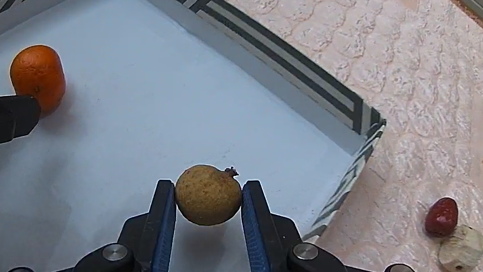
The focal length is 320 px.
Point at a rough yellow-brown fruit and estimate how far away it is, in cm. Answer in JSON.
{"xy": [209, 194], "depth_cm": 11.0}
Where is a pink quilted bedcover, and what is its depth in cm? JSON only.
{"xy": [451, 94], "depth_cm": 22.9}
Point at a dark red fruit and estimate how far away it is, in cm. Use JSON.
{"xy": [442, 216], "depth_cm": 13.9}
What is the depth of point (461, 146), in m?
0.19
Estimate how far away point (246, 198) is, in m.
0.11
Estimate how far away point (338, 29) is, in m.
0.25
